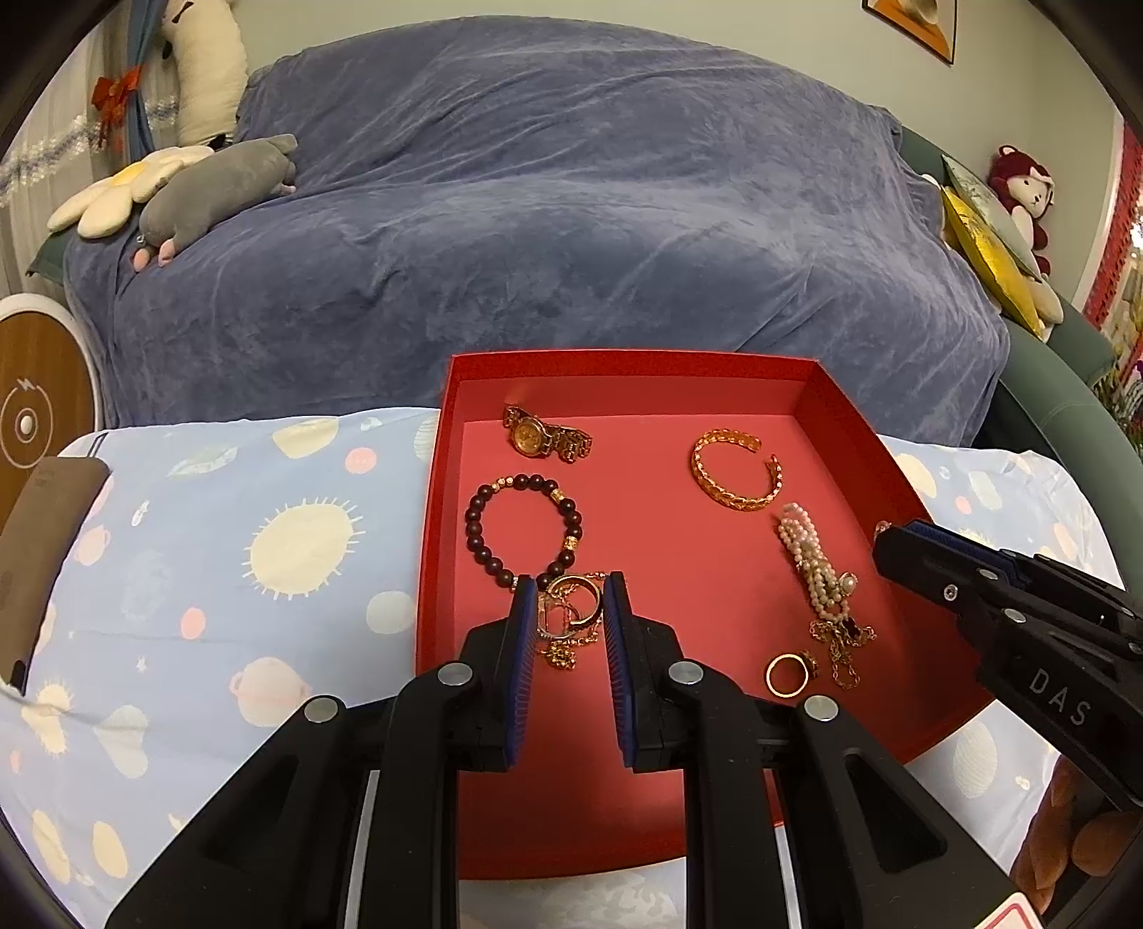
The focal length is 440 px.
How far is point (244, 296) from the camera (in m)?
0.539
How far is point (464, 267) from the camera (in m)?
0.575
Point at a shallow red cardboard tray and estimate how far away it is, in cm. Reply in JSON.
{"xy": [844, 429], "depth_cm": 24.1}
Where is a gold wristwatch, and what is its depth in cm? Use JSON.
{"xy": [543, 436], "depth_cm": 24.2}
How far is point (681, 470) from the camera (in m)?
0.251
